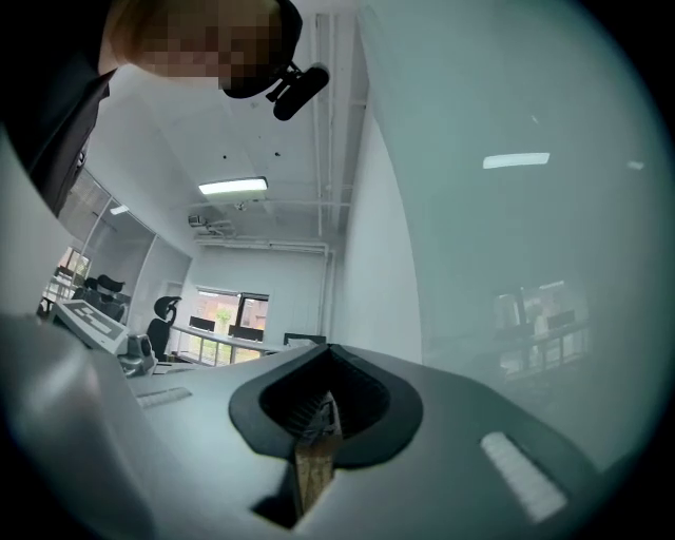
[request] Is pixel <250, 345> or pixel <226, 237> the nearer one?
[reply] Pixel <250, 345>
[request] Would pixel <211, 253> be more than 2.4 m from the camera in this shot?
[reply] Yes
[request] quick q: pixel <350, 187> farther from cam than pixel <246, 270>?
[reply] No
[request] Distance of pixel <198, 184> from the lens (metres)? Roughly is fine.
[reply] 2.8 m
[request] How far back from the lens is pixel <296, 283> (metres)? Roughly is fine.
[reply] 3.5 m
[request] Straight-line distance, pixel <198, 184> to pixel <250, 345> (metres)? Roughly is fine.
[reply] 3.8 m
[request] Estimate the real-world distance between pixel <350, 187> and pixel <211, 253>. Measure in metres. Roughly is fine.
[reply] 3.9 m
